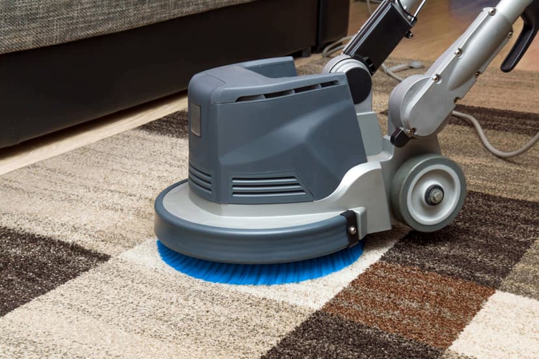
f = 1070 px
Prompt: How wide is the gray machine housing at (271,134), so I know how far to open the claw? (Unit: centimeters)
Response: 29 cm.

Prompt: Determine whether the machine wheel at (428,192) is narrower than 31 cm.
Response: Yes.

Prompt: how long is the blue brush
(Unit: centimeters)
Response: 40 cm.

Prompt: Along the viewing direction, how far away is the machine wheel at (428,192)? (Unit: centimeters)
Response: 225 cm.

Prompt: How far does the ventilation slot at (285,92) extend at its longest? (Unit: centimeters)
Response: 20 cm.

